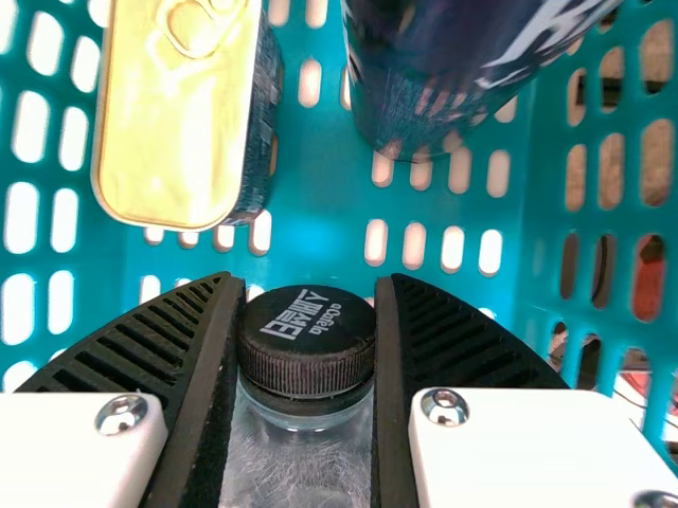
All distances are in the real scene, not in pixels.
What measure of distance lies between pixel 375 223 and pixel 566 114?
9.1 centimetres

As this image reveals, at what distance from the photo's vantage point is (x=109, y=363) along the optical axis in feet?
0.271

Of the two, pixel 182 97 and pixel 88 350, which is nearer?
pixel 88 350

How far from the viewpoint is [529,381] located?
0.082 m

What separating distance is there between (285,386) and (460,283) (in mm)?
117

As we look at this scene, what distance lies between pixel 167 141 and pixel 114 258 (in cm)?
7.8

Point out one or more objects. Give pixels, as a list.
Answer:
- coffee bottle (300, 454)

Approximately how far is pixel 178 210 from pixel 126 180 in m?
0.022

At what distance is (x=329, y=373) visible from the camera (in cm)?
10.1

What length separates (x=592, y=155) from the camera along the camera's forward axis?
0.487 ft

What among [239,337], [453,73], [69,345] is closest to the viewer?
[453,73]

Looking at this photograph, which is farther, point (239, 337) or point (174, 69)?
point (174, 69)

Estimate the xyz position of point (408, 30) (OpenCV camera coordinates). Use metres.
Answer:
(0.012, -0.038, 0.073)

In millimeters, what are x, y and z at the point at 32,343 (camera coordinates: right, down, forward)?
(-120, 37, 159)

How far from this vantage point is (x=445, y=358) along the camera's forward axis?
3.42 inches

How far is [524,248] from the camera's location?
18.8 centimetres

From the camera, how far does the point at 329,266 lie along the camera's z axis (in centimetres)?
19.7

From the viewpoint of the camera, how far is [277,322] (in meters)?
0.113
